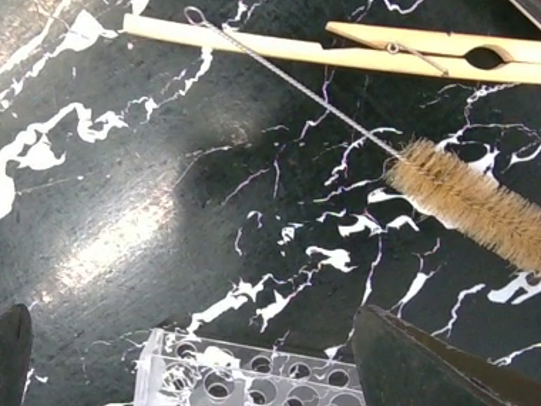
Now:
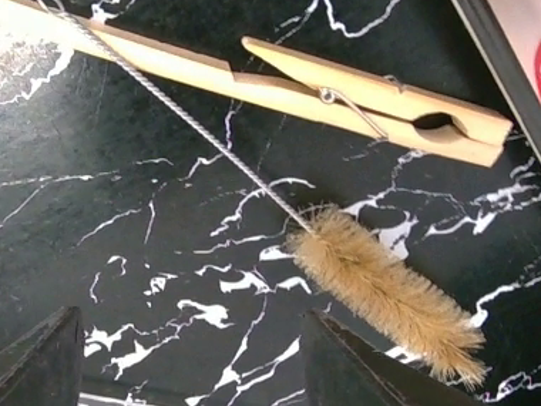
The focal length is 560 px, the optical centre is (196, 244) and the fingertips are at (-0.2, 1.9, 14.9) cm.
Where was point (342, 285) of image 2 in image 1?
[438, 200]
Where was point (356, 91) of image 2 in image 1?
[414, 41]
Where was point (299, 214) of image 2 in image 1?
[391, 146]
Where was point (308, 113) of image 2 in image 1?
[382, 65]
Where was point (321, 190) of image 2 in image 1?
[407, 134]
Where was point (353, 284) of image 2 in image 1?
[447, 198]
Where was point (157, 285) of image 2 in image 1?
[287, 235]
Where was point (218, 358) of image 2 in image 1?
[348, 303]
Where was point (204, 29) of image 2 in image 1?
[298, 26]
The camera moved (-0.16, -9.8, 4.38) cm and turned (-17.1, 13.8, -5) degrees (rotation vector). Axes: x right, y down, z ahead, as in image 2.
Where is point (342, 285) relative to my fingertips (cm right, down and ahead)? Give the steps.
Same point in image 1: (438, 200)
Lens distortion: small
Corrected for the turn = (438, 200) rotated by (17.1, -13.8, 5) degrees = (310, 48)
Shift in y = 48 - 285 = -237 px
Pixels from centre = 48 - 244 = -196 px
Depth = (focal length × move down - pixels from centre × move ahead) / shift = (560 × (-9.8) - (-196) × 4.38) / (-237) = (-5488 - (-858.48)) / (-237) = -4629.52 / (-237) = 19.5 cm
Right of the camera = (x - centre x) × depth / focal length = (342 - 196) × 19.5 / 560 = 5.1 cm
Down from the camera = (y - centre y) × depth / focal length = (285 - 244) × 19.5 / 560 = 1.4 cm
From the fingertips = (right, down, depth) - fingertips = (5.1, 1.4, 19.5) - (-0.2, 1.9, 14.9) = (5.3, -0.5, 4.6) cm
If I closed now, would that point be between the fingertips? no
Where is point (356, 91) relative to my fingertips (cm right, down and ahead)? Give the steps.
Same point in image 1: (414, 41)
Lens distortion: small
Corrected for the turn = (414, 41) rotated by (17.1, -13.8, 5) degrees = (317, -137)
Shift in y = -137 - 91 = -228 px
Pixels from centre = -137 - 244 = -381 px
Depth = (focal length × move down - pixels from centre × move ahead) / shift = (560 × (-9.8) - (-381) × 4.38) / (-228) = (-5488 - (-1668.78)) / (-228) = -3819.22 / (-228) = 16.8 cm
Right of the camera = (x - centre x) × depth / focal length = (356 - 196) × 16.8 / 560 = 4.8 cm
Down from the camera = (y - centre y) × depth / focal length = (91 - 244) × 16.8 / 560 = -4.6 cm
From the fingertips = (right, down, depth) - fingertips = (4.8, -4.6, 16.8) - (-0.2, 1.9, 14.9) = (5.0, -6.5, 1.9) cm
If I closed now, would that point be between the fingertips? no
